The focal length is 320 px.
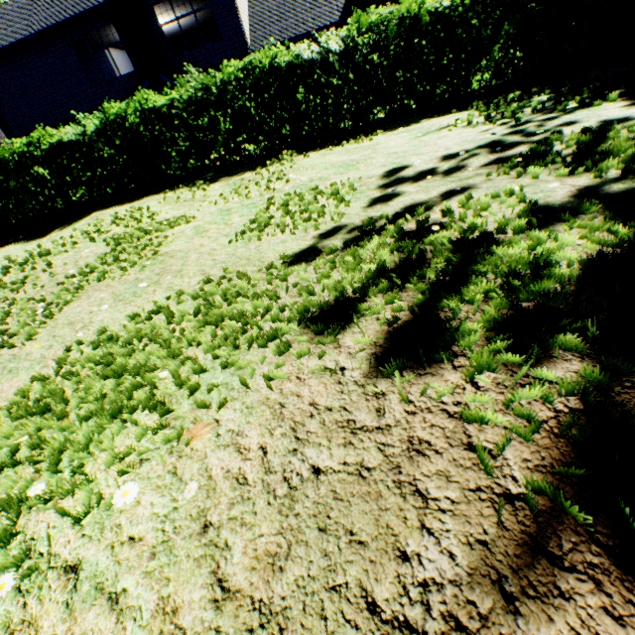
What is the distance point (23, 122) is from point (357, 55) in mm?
21432

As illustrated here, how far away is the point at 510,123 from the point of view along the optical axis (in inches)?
191

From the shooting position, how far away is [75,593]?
1.15 meters

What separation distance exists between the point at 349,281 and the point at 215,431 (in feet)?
4.56

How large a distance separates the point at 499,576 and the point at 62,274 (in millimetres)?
6170

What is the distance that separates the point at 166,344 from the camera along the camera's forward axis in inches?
90.5

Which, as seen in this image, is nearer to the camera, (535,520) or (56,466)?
(535,520)

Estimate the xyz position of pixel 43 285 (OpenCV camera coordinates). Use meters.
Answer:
(-4.03, -0.47, 4.66)

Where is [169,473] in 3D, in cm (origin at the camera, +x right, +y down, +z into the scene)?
(-68, 72, 146)

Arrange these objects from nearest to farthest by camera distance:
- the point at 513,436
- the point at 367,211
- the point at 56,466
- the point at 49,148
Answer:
the point at 513,436 < the point at 56,466 < the point at 367,211 < the point at 49,148

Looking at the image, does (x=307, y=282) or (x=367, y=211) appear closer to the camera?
(x=307, y=282)

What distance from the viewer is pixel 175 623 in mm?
990

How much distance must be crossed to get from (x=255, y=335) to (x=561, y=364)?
1.66 m

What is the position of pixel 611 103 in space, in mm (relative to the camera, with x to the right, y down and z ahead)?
(3949, -2870, 4262)

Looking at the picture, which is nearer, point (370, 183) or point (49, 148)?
point (370, 183)

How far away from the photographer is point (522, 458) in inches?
44.1

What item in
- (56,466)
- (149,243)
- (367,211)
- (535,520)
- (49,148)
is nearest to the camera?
(535,520)

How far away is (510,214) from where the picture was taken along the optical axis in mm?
2375

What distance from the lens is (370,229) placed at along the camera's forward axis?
3.03 metres

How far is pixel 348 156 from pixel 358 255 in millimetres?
4339

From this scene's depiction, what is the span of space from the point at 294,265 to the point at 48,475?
225 centimetres

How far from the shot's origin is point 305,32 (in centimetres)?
1502

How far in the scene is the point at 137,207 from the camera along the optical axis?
7.83m
